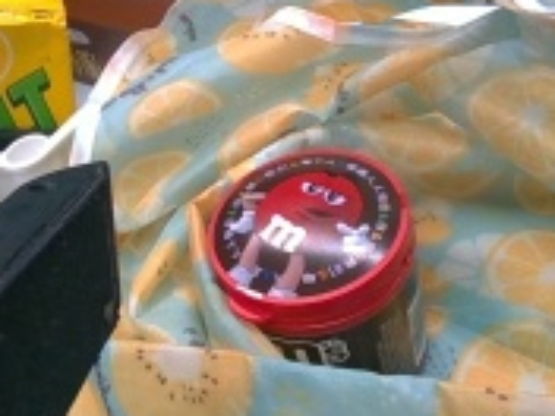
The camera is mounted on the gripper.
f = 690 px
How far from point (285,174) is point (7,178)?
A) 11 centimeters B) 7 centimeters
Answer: A) 11 centimeters
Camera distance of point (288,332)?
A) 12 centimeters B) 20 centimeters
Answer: B) 20 centimeters
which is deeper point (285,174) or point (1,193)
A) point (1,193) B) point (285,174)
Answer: A) point (1,193)
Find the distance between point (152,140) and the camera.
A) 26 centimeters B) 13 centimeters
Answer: A) 26 centimeters
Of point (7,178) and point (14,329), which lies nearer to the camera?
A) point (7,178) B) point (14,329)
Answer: B) point (14,329)
